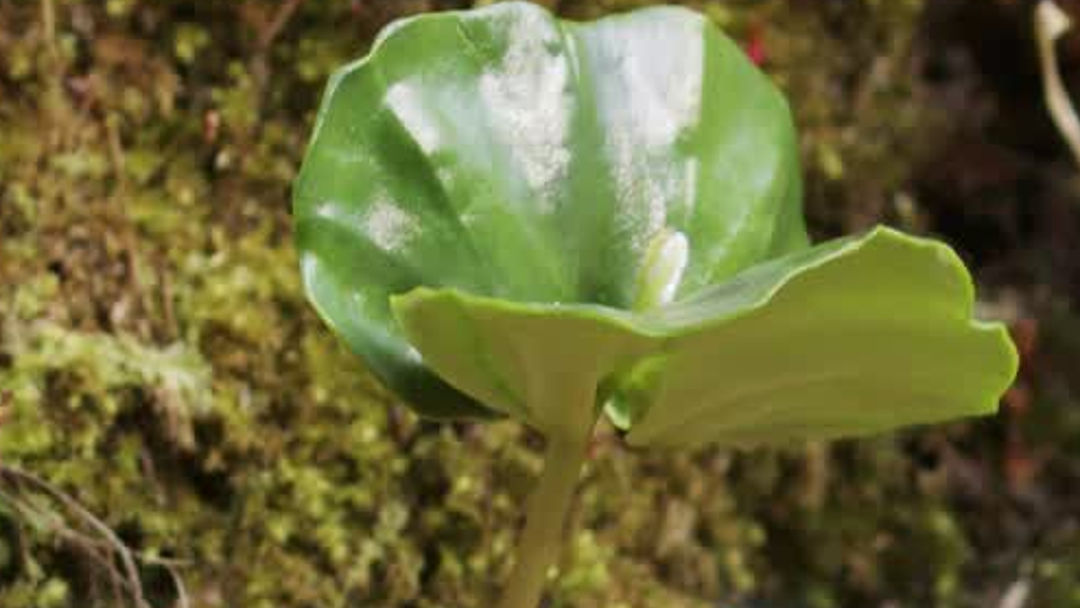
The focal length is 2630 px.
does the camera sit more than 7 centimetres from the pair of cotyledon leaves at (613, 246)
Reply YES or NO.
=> YES
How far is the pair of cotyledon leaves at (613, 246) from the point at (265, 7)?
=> They're about 6.9 centimetres apart.
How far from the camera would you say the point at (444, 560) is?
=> Depth: 21.4 centimetres.
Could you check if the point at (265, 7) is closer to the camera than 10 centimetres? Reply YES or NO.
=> NO
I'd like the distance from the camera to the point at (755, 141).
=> It's roughly 17.2 centimetres from the lens.
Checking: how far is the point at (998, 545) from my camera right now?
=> That's 25.7 centimetres.
